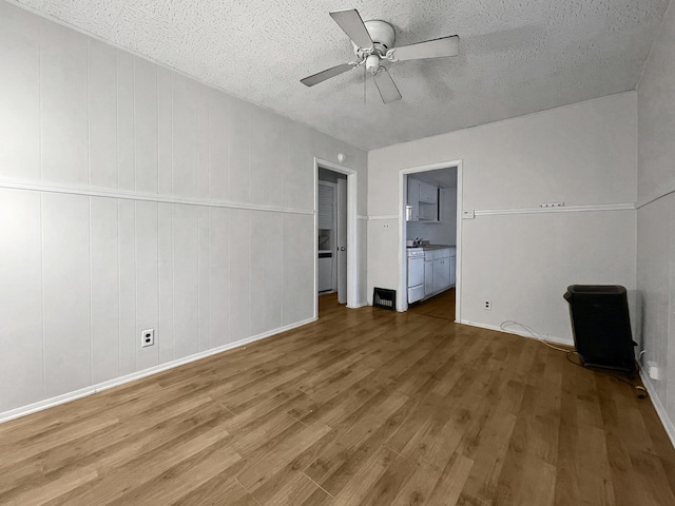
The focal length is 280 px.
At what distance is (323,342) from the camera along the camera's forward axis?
3.07 meters

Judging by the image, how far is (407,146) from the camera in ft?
13.9

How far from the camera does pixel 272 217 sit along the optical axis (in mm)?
3262

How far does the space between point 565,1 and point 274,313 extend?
11.3 feet

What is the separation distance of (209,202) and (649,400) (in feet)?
12.3

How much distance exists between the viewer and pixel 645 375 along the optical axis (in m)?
2.15

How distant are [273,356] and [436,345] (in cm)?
167

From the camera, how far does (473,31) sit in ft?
6.34

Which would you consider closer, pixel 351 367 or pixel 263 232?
pixel 351 367

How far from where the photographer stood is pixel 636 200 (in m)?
2.67

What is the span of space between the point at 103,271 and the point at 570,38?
376 centimetres

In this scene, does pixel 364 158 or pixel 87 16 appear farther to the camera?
pixel 364 158

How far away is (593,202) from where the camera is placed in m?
2.88

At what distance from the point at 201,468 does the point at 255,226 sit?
2.19 metres

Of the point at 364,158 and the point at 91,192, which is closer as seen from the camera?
the point at 91,192

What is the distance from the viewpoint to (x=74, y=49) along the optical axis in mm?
1952

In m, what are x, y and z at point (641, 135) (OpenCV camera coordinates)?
(2.69, -1.04, 2.50)

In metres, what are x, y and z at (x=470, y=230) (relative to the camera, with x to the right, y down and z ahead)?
(1.72, -0.29, 3.65)

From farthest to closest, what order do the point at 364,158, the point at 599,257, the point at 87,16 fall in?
the point at 364,158, the point at 599,257, the point at 87,16

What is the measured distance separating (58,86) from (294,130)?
2117mm

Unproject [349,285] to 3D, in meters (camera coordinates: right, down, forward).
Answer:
(0.20, 0.53, 4.64)

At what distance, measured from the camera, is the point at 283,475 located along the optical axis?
1.34 m

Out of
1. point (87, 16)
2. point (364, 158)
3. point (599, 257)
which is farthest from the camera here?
point (364, 158)
